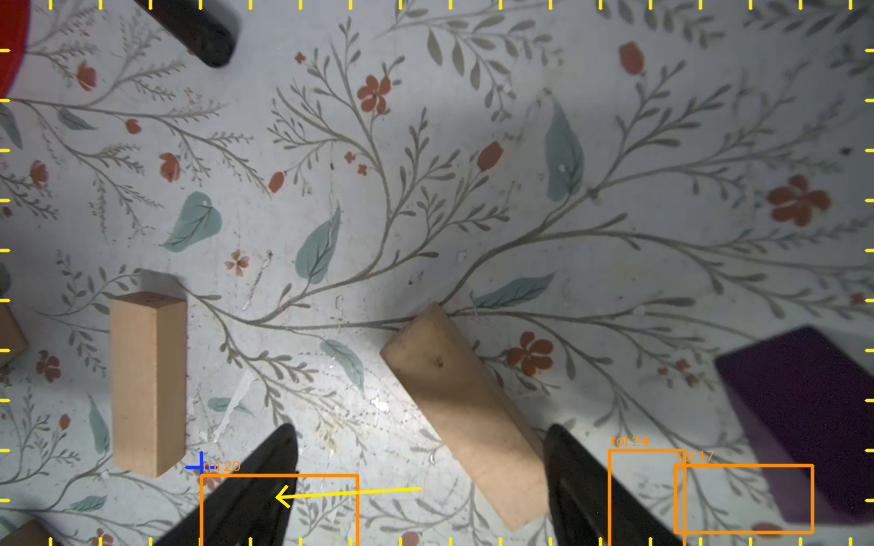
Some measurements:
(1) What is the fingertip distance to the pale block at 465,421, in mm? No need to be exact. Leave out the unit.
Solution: 20
